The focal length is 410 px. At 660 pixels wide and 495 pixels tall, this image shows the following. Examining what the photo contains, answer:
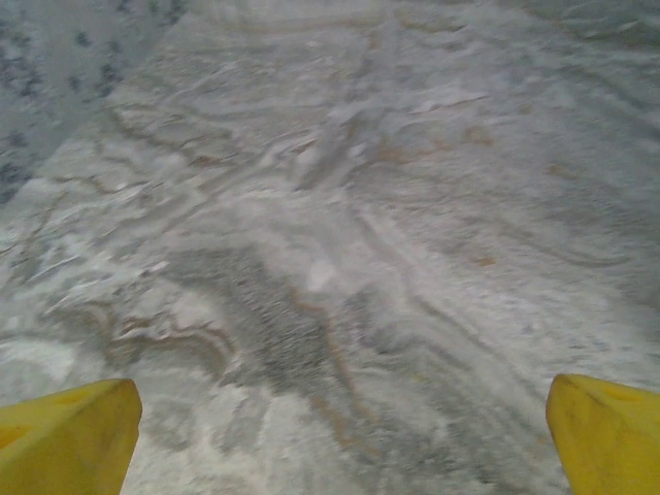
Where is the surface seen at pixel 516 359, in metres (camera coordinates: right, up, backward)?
(0.063, -0.038, -0.139)

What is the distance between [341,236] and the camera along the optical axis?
0.178 m

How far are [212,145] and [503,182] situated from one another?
0.500ft

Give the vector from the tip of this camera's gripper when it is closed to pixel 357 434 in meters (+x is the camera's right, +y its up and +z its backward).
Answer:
(0.006, -0.026, -0.038)

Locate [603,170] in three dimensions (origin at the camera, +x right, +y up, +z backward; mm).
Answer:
(122, 35, -182)

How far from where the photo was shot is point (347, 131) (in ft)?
0.715

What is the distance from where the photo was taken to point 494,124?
8.20 inches

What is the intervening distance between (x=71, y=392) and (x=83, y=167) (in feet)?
0.602

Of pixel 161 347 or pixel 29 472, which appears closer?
pixel 29 472

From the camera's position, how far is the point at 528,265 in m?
0.159

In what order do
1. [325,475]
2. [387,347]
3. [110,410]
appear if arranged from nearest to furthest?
[110,410]
[325,475]
[387,347]

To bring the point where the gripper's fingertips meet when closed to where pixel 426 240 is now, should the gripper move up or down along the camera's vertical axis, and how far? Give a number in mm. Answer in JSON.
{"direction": "up", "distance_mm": 38}

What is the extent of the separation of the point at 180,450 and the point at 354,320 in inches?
2.91

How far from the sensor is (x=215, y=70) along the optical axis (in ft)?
0.884

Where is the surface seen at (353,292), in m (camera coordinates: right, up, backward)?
(0.007, -0.018, -0.161)

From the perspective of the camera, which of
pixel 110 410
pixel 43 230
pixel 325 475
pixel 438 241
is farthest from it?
pixel 43 230

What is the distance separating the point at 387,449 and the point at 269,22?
29.8cm

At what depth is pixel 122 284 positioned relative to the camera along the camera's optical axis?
176 mm

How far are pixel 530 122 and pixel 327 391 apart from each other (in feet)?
0.548

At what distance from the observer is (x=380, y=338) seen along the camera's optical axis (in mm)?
149

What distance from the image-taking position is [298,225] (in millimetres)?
184

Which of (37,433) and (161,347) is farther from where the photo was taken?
(161,347)

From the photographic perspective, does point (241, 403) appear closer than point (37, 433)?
No

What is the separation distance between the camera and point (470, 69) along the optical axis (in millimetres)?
237

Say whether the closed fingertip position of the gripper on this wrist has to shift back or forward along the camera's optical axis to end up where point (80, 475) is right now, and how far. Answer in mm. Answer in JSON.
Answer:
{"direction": "back", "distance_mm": 18}

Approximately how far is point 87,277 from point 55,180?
7.9 centimetres

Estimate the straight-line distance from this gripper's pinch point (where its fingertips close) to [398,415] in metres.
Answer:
0.049
